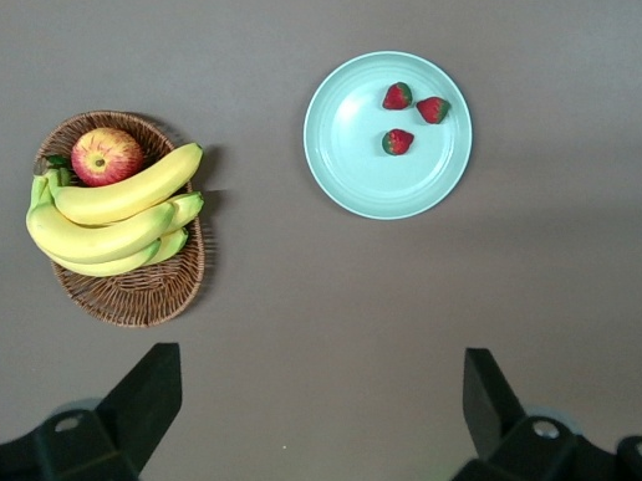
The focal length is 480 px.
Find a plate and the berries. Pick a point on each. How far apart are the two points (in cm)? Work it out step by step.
Plate: pixel (362, 167), depth ≈ 60.1 cm
Berries: pixel (398, 96), depth ≈ 55.5 cm
Difference in the image plane ≈ 8.9 cm
Depth difference = 60.1 − 55.5 = 4.6 cm
Total distance = √(difference in the image plane² + depth difference²) = √(8.9² + 4.6²) = 10.0 cm
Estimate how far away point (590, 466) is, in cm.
10.0
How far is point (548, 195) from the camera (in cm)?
59.6
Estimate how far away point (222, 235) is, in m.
0.631
